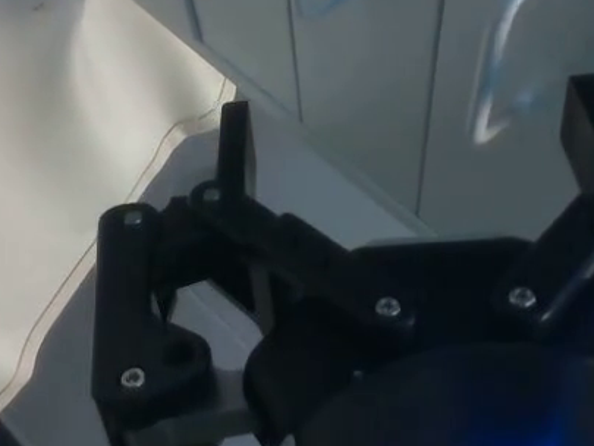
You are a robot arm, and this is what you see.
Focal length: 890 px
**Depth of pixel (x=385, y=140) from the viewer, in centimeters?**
Roughly 38.6 centimeters.

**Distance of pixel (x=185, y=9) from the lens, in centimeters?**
Roughly 45.7 centimeters.

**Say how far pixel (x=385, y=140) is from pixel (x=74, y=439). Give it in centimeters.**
Roughly 128.7 centimeters.

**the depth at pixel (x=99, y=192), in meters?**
Roughly 0.658 meters.

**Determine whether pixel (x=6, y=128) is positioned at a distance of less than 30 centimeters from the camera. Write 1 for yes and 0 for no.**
0

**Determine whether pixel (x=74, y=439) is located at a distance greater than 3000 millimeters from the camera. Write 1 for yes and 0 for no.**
0

